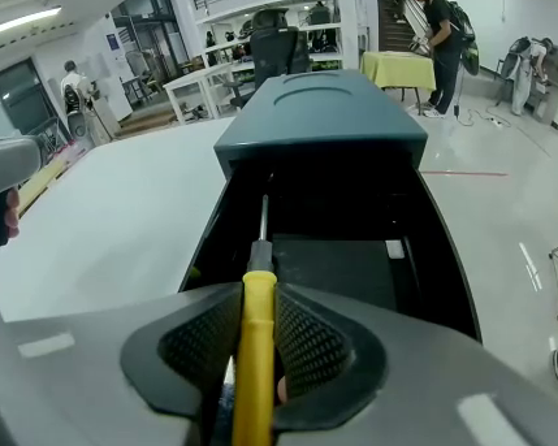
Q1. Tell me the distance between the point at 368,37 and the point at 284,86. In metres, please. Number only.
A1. 5.507

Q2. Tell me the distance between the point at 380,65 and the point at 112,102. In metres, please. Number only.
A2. 5.154

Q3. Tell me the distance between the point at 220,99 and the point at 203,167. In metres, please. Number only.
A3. 3.283

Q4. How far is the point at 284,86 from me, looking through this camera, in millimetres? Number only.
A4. 219

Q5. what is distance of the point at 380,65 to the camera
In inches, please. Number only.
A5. 59.0

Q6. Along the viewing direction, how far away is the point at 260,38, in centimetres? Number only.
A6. 104.4

